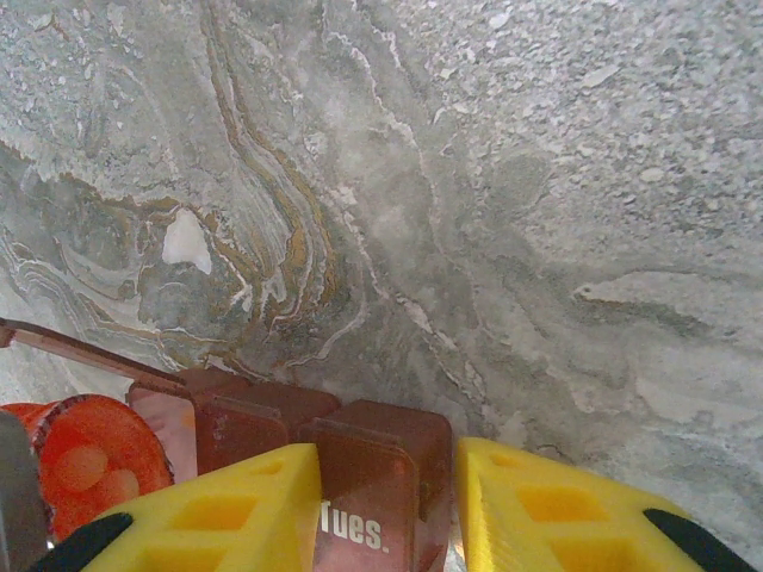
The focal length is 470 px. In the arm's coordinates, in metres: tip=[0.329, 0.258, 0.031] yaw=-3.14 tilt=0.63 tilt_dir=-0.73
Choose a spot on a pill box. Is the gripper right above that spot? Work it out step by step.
Pill box: pixel (372, 467)
Where the gripper would land: (388, 462)
Offset right in the image ≈ 0.000 m
Offset up in the image ≈ 0.002 m
Image right, in the arm's axes = (cos(yaw), sin(yaw)) = (cos(-3.14), sin(-3.14)) = (-1.000, -0.002)
Image up, in the arm's axes = (-sin(yaw), cos(yaw)) = (0.002, -1.000)
Move = offset right × image right + offset up × image up = 0.000 × (-1.000, -0.002) + 0.002 × (0.002, -1.000) = (0.000, -0.002) m
New position = tip + move = (0.329, 0.258) + (0.000, -0.002) = (0.329, 0.256) m
Distance to move = √(0.000² + (-0.002)²) = 0.002 m
Lined up (within 0.02 m)? 0.002 < 0.02, so yes
